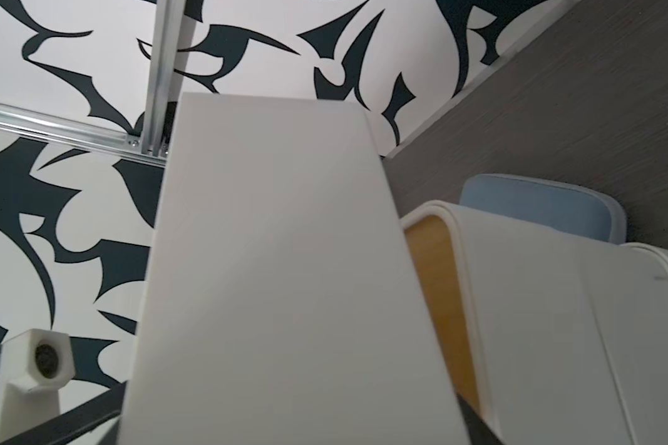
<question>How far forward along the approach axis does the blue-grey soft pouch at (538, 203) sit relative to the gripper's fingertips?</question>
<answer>I'd say 28.0 centimeters.</answer>
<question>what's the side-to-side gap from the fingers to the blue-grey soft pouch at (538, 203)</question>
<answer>Should be 21.1 centimeters right.</answer>
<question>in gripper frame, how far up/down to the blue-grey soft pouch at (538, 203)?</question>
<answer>The gripper should go 11.3 centimeters down.</answer>
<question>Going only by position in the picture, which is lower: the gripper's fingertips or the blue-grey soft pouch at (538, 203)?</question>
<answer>The gripper's fingertips are lower in the picture.</answer>
